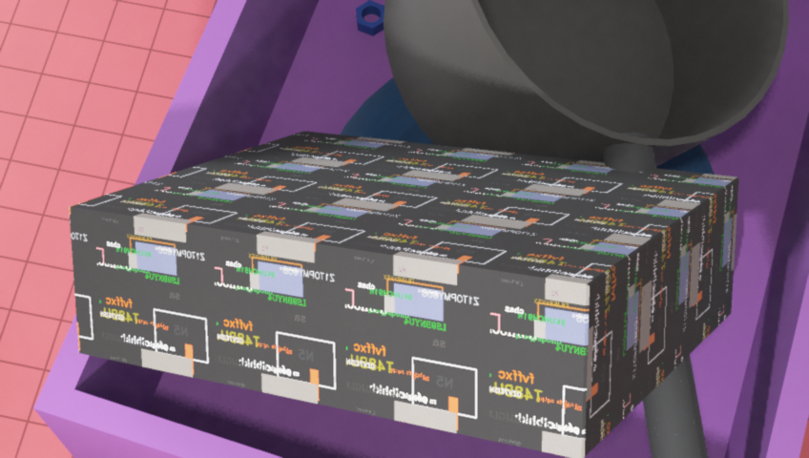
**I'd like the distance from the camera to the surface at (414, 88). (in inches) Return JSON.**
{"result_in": 26.4}

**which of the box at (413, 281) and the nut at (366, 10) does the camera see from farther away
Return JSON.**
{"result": "nut"}

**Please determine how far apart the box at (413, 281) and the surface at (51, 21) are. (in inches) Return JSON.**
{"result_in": 15.4}

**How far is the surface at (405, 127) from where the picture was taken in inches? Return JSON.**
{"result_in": 29.4}

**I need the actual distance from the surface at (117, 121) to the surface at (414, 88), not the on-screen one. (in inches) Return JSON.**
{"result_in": 7.4}

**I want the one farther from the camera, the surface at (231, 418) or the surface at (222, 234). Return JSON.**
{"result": "surface at (231, 418)"}

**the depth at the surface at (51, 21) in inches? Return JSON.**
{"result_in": 31.2}

